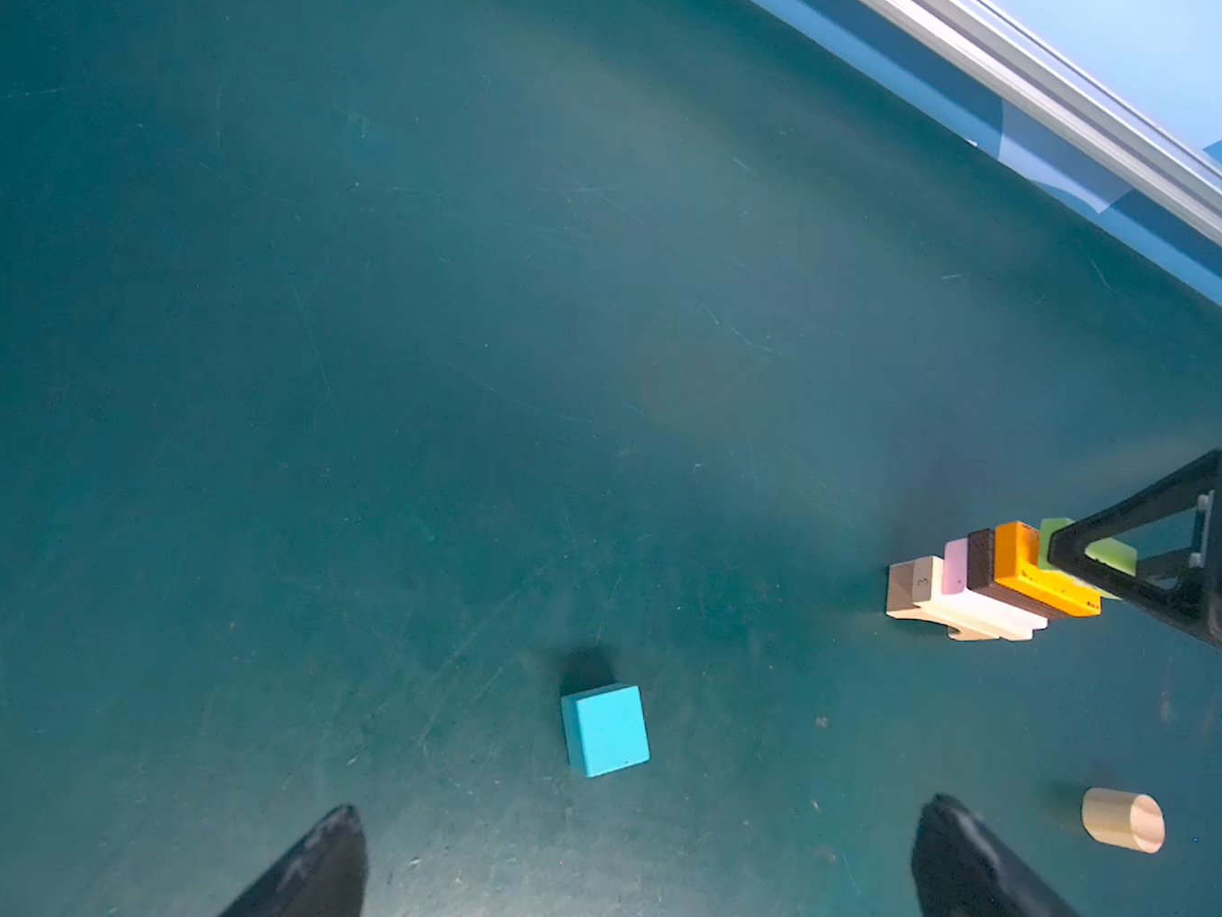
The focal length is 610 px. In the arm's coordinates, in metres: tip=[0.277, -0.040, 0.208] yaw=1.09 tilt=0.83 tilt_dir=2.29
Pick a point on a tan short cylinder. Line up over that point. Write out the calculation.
Tan short cylinder: at (1120, 818)
Spot straight below the gripper: (469, 731)
Offset right in the image ≈ 0.380 m
Offset up in the image ≈ -0.059 m
Image right, in the arm's axes = (cos(yaw), sin(yaw)) = (cos(1.09), sin(1.09)) = (0.462, 0.887)
Image up, in the arm's axes = (-sin(yaw), cos(yaw)) = (-0.887, 0.462)
Move = offset right × image right + offset up × image up = 0.380 × (0.462, 0.887) + (-0.059) × (-0.887, 0.462) = (0.228, 0.310) m
Target = tip + move = (0.277, -0.040) + (0.228, 0.310) = (0.505, 0.270) m
Distance to move = √(0.228² + 0.310²) = 0.385 m
Lined up to begin with (within 0.02 m)? 0.385 ≥ 0.02, so no
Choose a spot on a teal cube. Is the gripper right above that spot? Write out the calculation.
Teal cube: at (606, 715)
Spot straight below the gripper: (469, 731)
Offset right in the image ≈ 0.054 m
Offset up in the image ≈ 0.005 m
Image right, in the arm's axes = (cos(yaw), sin(yaw)) = (cos(1.09), sin(1.09)) = (0.462, 0.887)
Image up, in the arm's axes = (-sin(yaw), cos(yaw)) = (-0.887, 0.462)
Move = offset right × image right + offset up × image up = 0.054 × (0.462, 0.887) + 0.005 × (-0.887, 0.462) = (0.021, 0.050) m
Target = tip + move = (0.277, -0.040) + (0.021, 0.050) = (0.298, 0.010) m
Distance to move = √(0.021² + 0.050²) = 0.054 m
Lined up (within 0.02 m)? 0.054 ≥ 0.02, so no
